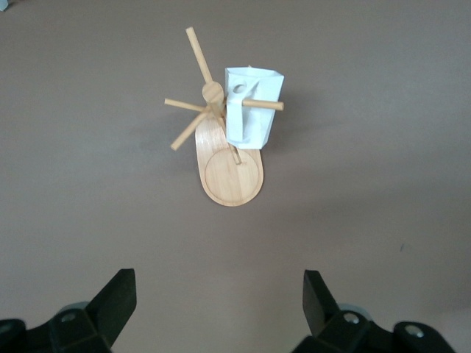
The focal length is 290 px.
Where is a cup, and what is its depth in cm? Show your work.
Location: (254, 121)
Opposite edges: (227, 108), (274, 108)
Size in the image = 274 - 227 = 47 px
Real size: about 6.1 cm
Depth = focal length * real size / size in the image = 290 * 6.1 / 47 = 37.6 cm
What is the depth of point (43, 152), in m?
0.624
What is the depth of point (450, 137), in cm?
62.8
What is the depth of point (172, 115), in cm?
62.0
